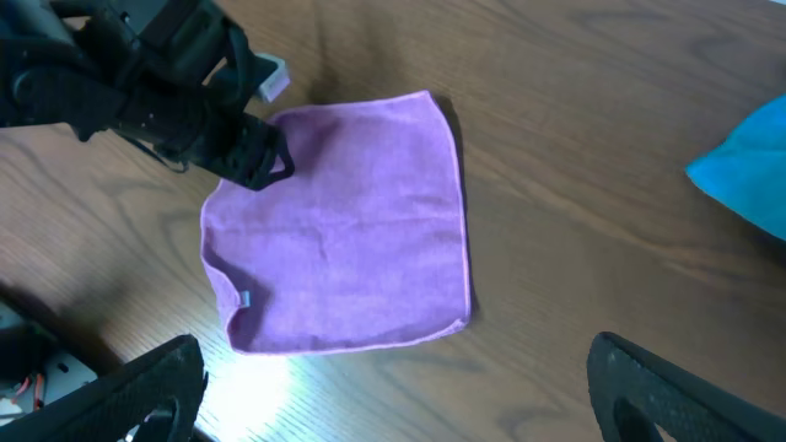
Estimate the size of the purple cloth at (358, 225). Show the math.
Physical size ~ 30.4 cm
Opposite edges: (201, 245), (462, 212)
Size in pixels = sqrt((462 - 201)**2 + (245 - 212)**2) = 263 px
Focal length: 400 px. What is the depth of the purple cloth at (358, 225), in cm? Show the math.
Depth = focal length * physical size / size in pixels = 400 * 30.4 / 263 = 46.2 cm
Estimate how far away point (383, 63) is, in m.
0.501
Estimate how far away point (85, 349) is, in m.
0.454
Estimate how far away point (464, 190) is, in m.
0.446
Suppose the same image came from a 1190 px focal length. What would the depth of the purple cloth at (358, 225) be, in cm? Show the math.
Depth = focal length * physical size / size in pixels = 1190 * 30.4 / 263 = 137.6 cm
